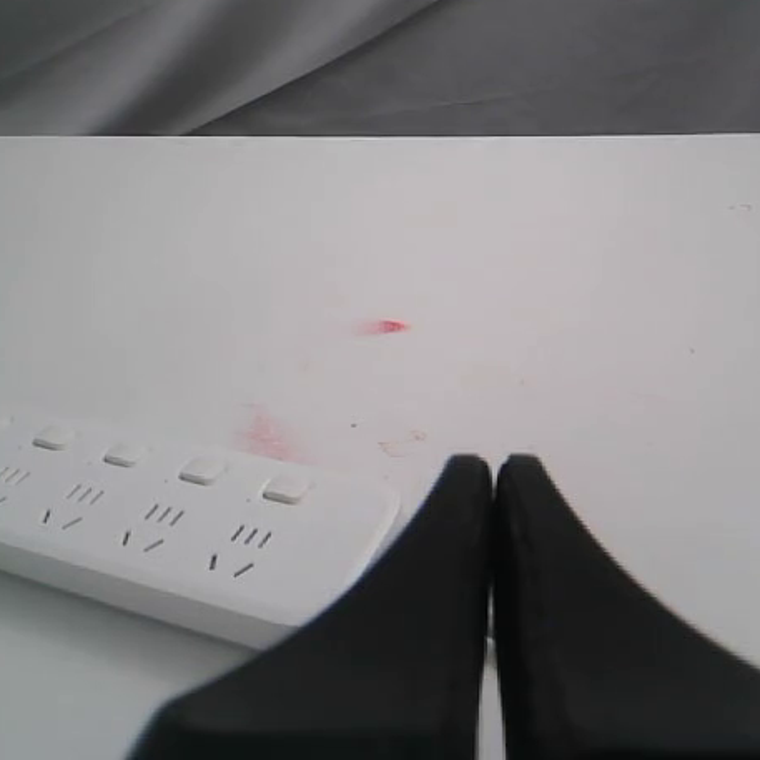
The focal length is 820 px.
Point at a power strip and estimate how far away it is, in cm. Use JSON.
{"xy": [227, 544], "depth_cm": 31.3}
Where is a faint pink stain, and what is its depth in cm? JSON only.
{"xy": [268, 439], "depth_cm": 40.5}
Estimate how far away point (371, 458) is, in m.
0.387
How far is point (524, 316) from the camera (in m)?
0.474
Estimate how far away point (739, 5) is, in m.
1.096
